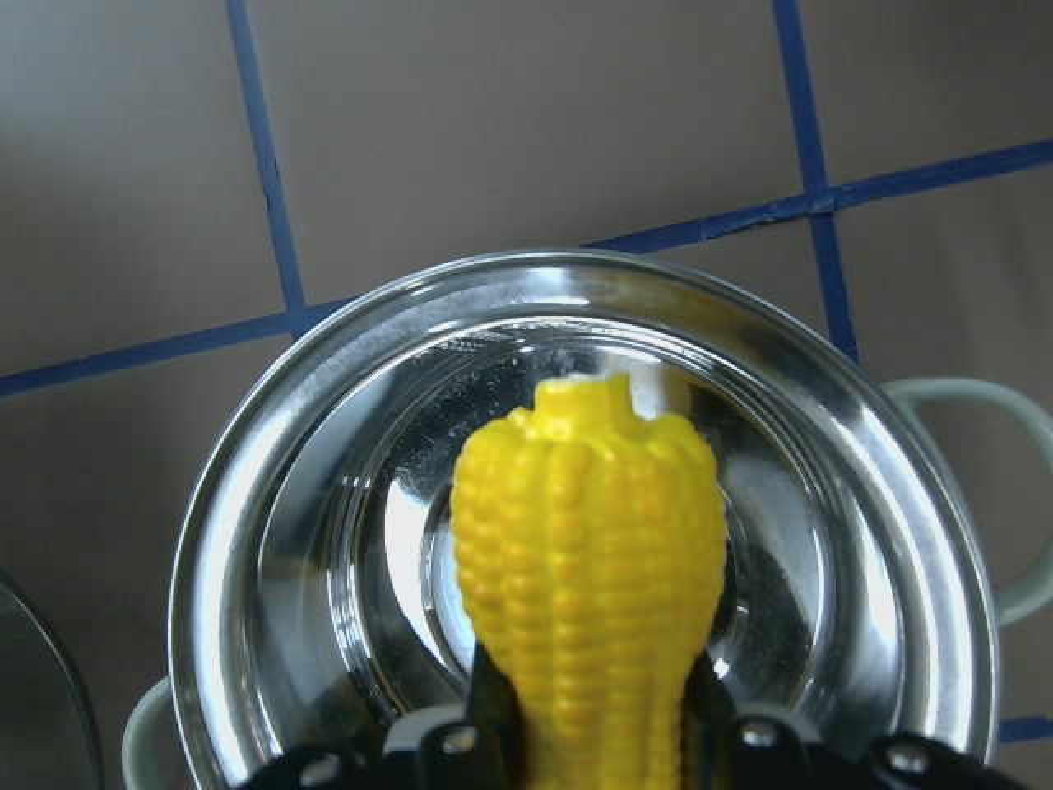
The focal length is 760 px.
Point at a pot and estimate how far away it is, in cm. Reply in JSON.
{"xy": [861, 609], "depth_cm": 23.3}
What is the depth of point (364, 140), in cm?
35.6
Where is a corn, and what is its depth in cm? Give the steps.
Location: (586, 506)
Opposite edges: (459, 582), (723, 582)
Apparent size = 723 − 459 = 264 px
Physical size ≈ 4.8 cm
Depth = focal length × physical size / apparent size = 760 × 4.8 / 264 = 13.8 cm
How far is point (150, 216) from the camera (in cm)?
37.6
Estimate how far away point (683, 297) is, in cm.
20.2
